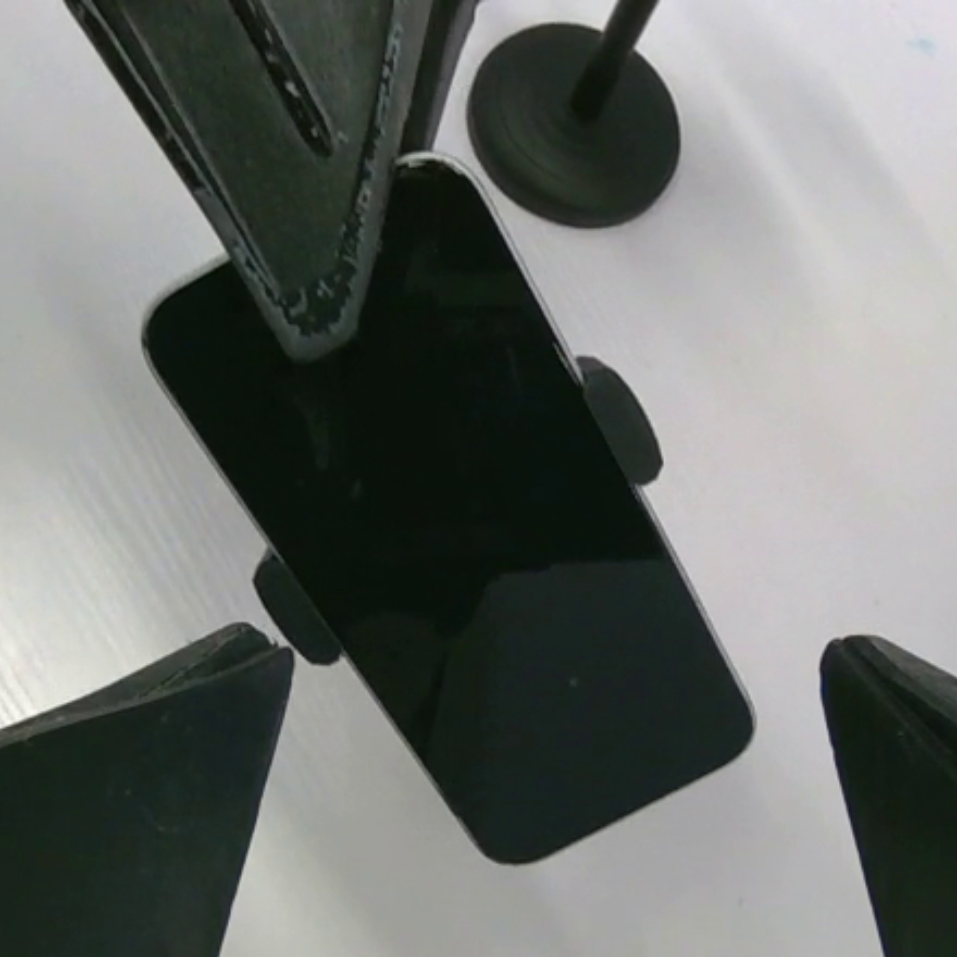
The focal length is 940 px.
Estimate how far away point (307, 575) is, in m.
0.189
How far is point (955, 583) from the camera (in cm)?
49.3
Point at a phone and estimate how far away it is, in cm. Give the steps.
Position in the image: (409, 455)
Opposite edges: (313, 606), (604, 439)
Size in pixels = sqrt((604 - 313)**2 + (606 - 439)**2) = 336 px
Real size ~ 6.8 cm
Distance from the camera = focal length * real size / size in pixels = 940 * 6.8 / 336 = 19.0 cm
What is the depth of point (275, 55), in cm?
15.4
